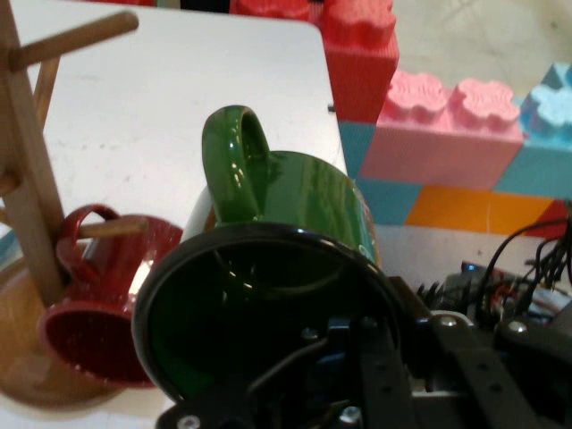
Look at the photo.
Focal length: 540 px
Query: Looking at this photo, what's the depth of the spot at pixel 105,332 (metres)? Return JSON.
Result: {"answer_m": 0.421}
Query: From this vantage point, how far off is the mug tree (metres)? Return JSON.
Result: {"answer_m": 0.295}
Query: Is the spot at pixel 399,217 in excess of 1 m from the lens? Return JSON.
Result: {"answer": true}
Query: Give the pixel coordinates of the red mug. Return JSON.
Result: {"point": [94, 323]}
